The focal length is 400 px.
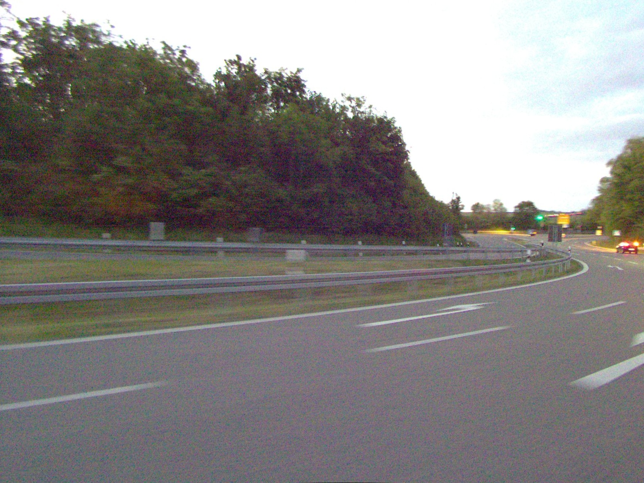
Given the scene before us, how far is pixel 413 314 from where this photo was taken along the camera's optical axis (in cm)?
869

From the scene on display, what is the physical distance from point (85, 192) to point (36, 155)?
1035 cm

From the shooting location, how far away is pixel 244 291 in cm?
862

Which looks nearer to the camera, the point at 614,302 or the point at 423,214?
the point at 614,302

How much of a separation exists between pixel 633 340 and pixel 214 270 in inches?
391

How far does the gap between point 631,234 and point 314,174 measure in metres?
69.0

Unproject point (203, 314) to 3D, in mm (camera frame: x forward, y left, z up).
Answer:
(9094, 2653, -1587)

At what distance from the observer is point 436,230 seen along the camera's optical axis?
50679 mm

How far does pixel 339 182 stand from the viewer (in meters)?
34.0

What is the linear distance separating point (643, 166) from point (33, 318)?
83.7 metres

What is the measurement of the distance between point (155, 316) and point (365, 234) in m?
25.5

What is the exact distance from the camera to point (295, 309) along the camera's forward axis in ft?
30.8

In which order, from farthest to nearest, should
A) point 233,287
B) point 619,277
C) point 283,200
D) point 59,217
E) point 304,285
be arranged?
point 283,200 > point 59,217 > point 619,277 > point 304,285 > point 233,287

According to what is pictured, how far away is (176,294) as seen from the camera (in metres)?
7.92

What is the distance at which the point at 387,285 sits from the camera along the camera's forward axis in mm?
13644

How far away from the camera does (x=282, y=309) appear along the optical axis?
9.37 metres

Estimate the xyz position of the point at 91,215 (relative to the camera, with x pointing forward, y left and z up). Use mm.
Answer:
(23751, 13212, 1430)

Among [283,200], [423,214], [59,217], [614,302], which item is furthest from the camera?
[423,214]

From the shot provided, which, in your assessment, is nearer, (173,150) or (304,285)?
(304,285)

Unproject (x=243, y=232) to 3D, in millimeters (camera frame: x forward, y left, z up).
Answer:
(26852, 5216, 563)

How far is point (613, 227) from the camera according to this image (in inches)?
2973

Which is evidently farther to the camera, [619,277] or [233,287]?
[619,277]

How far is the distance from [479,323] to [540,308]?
2.81 m
